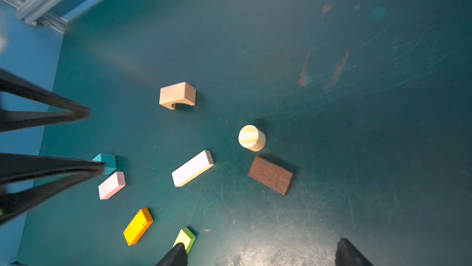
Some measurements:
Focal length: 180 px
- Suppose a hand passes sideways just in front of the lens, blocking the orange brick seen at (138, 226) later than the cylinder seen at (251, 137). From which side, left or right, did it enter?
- right
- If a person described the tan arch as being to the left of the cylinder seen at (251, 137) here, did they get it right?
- yes
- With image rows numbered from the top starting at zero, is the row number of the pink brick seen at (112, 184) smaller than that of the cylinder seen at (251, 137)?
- no
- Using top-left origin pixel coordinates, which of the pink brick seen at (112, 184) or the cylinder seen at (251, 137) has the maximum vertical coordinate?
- the pink brick
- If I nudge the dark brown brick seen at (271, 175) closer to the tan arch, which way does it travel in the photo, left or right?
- left
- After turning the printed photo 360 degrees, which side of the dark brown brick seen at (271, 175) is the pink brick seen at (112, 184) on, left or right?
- left
